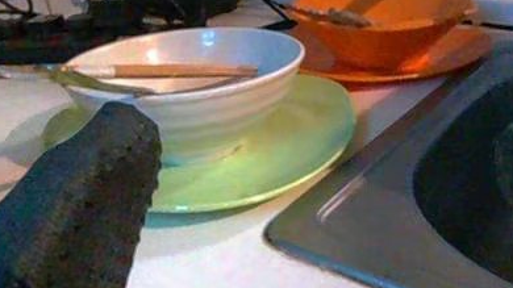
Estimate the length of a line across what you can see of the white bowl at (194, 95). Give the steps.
Physical size ≈ 12.8 cm
Opposite edges: (76, 103), (289, 90)
Size in pixels = √((289 - 76)² + (103 - 90)²) = 213 px
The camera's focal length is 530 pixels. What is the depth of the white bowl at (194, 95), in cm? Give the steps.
Distance = focal length × physical size / size in pixels = 530 × 12.8 / 213 = 31.8 cm
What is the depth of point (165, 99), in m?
0.283
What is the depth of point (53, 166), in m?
0.074
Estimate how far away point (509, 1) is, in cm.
60.6
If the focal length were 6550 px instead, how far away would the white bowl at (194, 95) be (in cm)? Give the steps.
Distance = focal length × physical size / size in pixels = 6550 × 12.8 / 213 = 393.6 cm
